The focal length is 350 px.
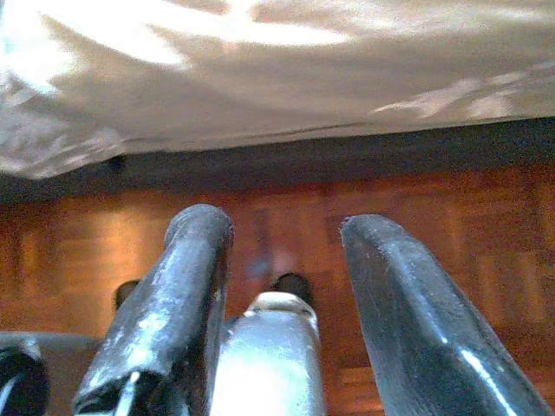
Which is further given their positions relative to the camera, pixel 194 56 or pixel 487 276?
pixel 487 276

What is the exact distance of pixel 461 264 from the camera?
2.162ft

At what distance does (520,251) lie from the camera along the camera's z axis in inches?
25.92

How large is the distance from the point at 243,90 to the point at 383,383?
251 mm

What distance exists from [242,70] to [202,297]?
0.24m

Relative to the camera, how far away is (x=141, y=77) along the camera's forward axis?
0.862 ft

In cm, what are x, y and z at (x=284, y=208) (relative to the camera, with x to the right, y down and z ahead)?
(1.5, 0.8, 67.6)

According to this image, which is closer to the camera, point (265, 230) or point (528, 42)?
point (528, 42)

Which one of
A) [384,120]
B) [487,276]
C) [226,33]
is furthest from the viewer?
[487,276]

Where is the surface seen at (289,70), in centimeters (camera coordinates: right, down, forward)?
(0.9, -10.4, 27.1)

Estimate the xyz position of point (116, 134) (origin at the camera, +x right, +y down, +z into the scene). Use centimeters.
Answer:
(-15.3, -6.7, 33.3)

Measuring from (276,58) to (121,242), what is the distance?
549mm

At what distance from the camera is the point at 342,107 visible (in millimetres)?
326

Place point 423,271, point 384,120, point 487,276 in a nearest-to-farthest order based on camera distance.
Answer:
1. point 423,271
2. point 384,120
3. point 487,276

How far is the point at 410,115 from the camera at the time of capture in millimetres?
361

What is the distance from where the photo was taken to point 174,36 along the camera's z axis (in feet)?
0.81

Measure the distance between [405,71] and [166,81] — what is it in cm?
19.4

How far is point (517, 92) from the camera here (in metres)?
0.34

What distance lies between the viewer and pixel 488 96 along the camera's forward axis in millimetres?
344

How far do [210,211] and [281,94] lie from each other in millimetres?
225

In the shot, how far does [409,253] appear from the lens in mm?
70

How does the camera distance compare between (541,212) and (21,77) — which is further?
(541,212)

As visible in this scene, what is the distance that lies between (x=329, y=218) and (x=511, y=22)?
451mm
